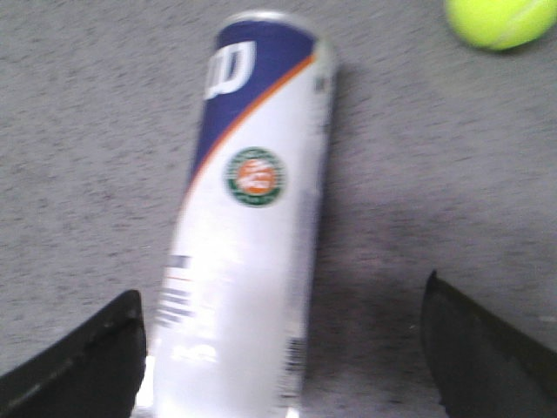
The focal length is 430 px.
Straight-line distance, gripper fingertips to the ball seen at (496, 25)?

My estimate: 241 millimetres.

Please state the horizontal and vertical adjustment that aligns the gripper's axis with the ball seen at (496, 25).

Move 130 millimetres to the right and 77 millimetres up.

